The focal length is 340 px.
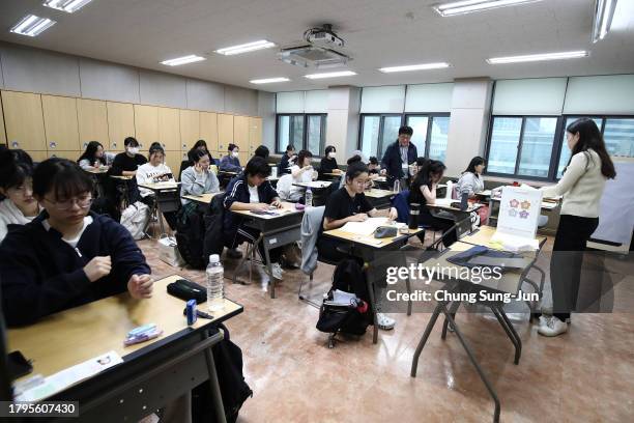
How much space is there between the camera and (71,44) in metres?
5.84

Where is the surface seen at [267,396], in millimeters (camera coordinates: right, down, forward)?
(-288, 1082, 1995)

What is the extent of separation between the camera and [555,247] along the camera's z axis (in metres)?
2.83

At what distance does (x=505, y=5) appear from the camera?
3389 mm

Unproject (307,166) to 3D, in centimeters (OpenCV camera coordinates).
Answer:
(-16, -74, 557)

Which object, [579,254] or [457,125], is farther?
[457,125]

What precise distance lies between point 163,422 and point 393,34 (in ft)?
15.5

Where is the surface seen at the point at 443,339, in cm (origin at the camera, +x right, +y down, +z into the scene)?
(99, 99, 265)

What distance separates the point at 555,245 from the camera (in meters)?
2.83

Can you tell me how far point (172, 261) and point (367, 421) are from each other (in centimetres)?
294

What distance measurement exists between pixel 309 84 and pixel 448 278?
791 centimetres

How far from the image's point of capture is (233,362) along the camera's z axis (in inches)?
64.4

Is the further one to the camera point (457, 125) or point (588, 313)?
point (457, 125)

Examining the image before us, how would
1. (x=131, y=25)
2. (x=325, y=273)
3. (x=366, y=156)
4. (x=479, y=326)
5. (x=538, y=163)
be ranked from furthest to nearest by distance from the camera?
1. (x=366, y=156)
2. (x=538, y=163)
3. (x=131, y=25)
4. (x=325, y=273)
5. (x=479, y=326)

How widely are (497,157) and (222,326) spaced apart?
738cm

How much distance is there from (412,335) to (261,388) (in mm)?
1275

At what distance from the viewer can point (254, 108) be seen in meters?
10.5

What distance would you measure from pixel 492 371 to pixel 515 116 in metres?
6.11

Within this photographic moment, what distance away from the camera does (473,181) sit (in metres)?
4.82

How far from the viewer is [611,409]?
2.02m

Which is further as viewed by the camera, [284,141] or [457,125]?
[284,141]

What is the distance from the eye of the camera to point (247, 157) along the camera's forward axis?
10.2 meters

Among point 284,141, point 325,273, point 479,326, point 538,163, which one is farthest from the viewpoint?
point 284,141
